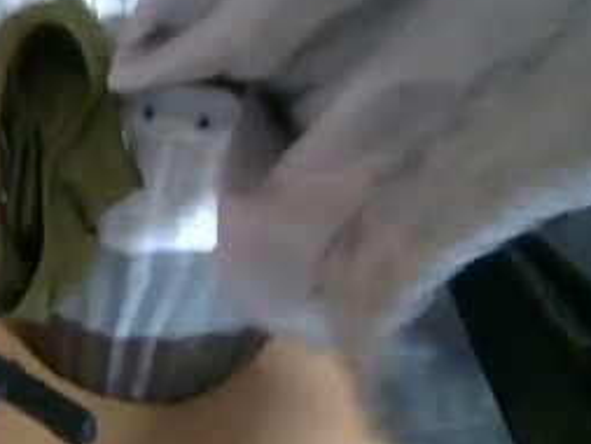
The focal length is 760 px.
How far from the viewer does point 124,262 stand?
2.194 ft

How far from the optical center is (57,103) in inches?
19.00

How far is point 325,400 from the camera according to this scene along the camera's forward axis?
3.221 feet

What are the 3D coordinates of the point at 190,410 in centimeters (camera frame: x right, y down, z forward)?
(-12.8, 22.8, 90.9)

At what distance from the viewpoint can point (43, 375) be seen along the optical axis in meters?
0.869

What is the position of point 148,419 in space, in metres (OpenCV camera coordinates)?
(-0.175, 0.236, 0.883)

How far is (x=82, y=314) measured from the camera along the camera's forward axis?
751mm

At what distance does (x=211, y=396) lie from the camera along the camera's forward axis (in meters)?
0.930

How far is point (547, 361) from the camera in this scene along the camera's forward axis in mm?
175

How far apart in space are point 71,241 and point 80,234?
1.3 cm

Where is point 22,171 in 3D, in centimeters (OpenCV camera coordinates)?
(-18.7, -3.6, 50.0)

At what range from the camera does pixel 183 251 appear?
672 mm

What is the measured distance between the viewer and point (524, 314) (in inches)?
7.23
